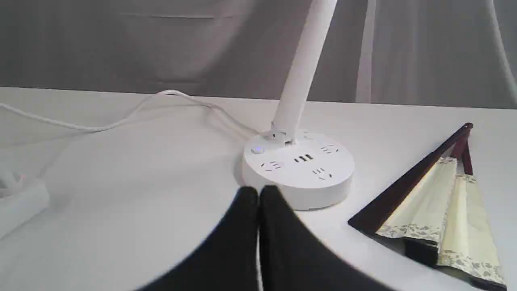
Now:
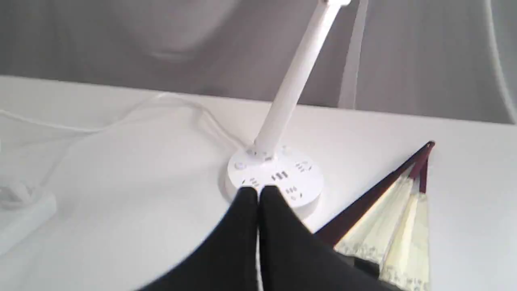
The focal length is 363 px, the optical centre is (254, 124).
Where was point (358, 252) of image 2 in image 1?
[407, 233]
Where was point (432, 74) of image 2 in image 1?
[450, 85]
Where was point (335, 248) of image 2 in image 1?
[378, 232]
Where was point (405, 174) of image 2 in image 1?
[447, 154]
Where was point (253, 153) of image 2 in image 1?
[272, 136]
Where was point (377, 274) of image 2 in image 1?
[435, 258]
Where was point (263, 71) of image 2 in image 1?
[274, 92]
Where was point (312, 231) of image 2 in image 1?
[348, 215]
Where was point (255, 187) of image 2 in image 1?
[277, 169]
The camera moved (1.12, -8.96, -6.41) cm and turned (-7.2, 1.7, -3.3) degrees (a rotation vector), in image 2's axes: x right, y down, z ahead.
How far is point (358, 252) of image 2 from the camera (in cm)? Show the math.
Match in image 1: (407, 233)
Lens distortion: small
Without the rotation = (407, 233) rotated by (7.2, -1.7, 3.3) degrees = (385, 192)
Parallax in y = 192 - 252 = -60 px
Pixels from centre = 192 - 124 = 68 px
Depth = (focal length * move down - pixels from centre * move ahead) / parallax = (363 * (-8.96) - 68 * (-6.41)) / (-60) = (-3252.48 - (-435.88)) / (-60) = -2816.6 / (-60) = 46.9 cm
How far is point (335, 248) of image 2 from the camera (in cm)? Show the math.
Match in image 1: (378, 232)
Lens distortion: small
Without the rotation = (378, 232) rotated by (7.2, -1.7, 3.3) degrees = (358, 189)
Parallax in y = 189 - 248 = -59 px
Pixels from centre = 189 - 124 = 65 px
Depth = (focal length * move down - pixels from centre * move ahead) / parallax = (363 * (-8.96) - 65 * (-6.41)) / (-59) = (-3252.48 - (-416.65)) / (-59) = -2835.83 / (-59) = 48.1 cm
